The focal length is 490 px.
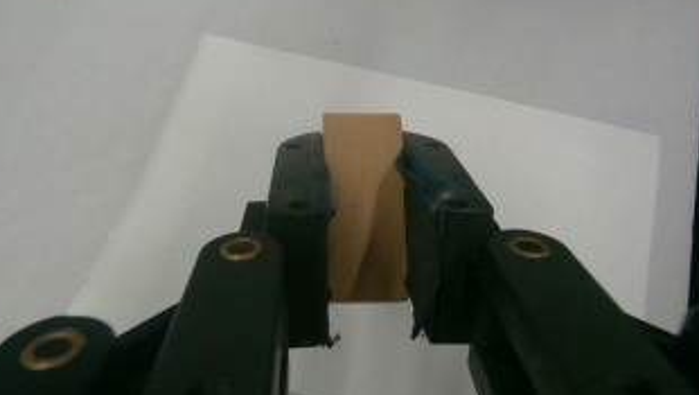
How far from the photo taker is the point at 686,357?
65 mm

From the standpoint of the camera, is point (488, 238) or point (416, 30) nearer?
point (488, 238)

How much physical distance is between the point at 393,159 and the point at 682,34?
0.394ft

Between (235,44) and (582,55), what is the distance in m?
0.112

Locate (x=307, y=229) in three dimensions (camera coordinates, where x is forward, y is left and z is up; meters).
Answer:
(0.081, 0.007, -0.005)

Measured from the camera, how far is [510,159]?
14.8cm

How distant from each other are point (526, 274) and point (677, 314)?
90mm

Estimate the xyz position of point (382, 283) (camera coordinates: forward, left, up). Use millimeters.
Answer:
(101, -7, -18)

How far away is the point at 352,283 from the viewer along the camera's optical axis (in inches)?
3.96

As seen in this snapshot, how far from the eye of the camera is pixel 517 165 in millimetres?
148

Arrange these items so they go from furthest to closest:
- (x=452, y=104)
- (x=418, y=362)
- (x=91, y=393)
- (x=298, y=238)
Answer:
(x=452, y=104)
(x=418, y=362)
(x=298, y=238)
(x=91, y=393)

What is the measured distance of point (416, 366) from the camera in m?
0.131

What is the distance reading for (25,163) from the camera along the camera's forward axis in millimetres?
152

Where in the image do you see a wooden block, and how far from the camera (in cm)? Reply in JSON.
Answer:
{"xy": [366, 208], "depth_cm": 10.1}

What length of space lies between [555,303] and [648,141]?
107 millimetres

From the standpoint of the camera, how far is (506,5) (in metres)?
0.164

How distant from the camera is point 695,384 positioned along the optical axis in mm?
64

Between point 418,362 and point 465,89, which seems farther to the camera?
point 465,89
